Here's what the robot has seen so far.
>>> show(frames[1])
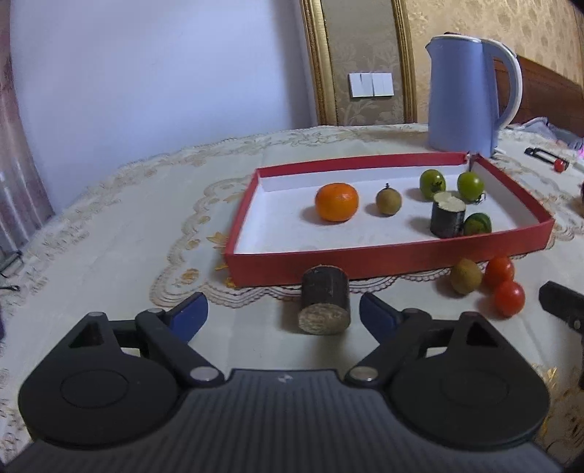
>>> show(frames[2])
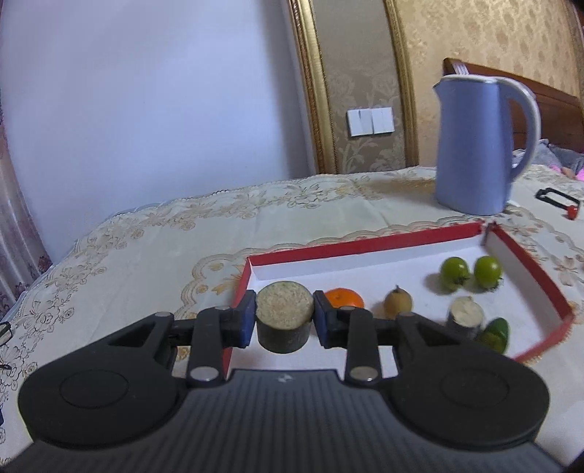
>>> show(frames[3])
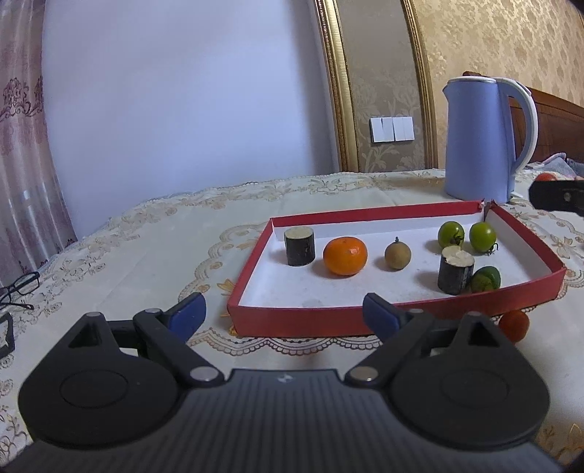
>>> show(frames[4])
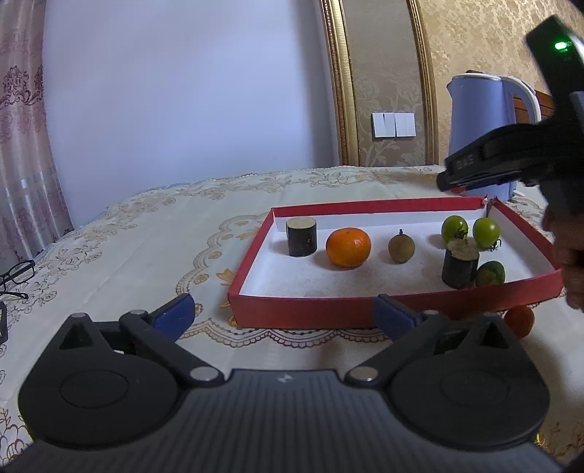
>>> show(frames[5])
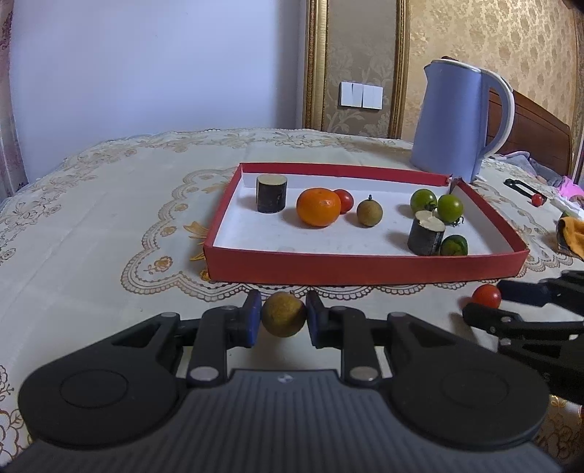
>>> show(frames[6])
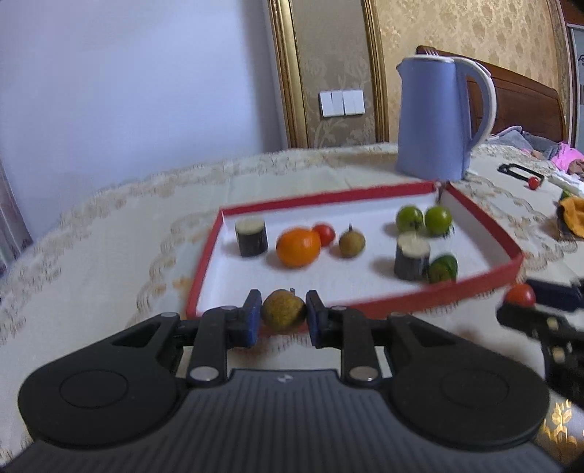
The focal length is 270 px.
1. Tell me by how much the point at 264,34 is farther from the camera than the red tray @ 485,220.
52.7 cm
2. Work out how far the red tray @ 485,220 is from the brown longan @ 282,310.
27.5 cm
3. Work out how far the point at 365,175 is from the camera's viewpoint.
48.7 cm
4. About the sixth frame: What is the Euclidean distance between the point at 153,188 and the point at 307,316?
56.4 cm
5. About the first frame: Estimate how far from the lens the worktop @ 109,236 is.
33.2 cm
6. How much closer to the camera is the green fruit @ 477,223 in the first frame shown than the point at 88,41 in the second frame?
40.7 cm
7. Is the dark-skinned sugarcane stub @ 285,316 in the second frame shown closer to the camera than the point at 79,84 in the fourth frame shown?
yep
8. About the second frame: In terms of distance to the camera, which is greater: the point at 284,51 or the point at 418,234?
the point at 284,51
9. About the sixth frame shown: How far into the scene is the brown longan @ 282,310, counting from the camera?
12.7 cm
